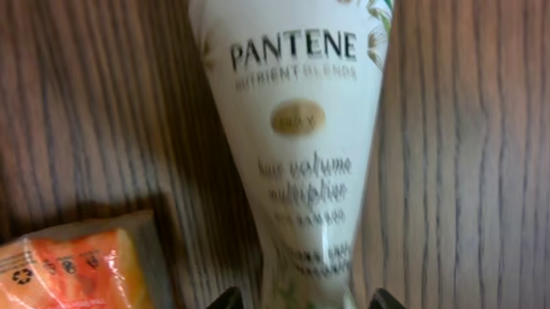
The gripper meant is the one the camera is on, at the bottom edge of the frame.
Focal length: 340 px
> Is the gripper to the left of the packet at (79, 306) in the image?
no
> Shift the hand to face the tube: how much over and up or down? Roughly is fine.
left: 0cm, up: 7cm
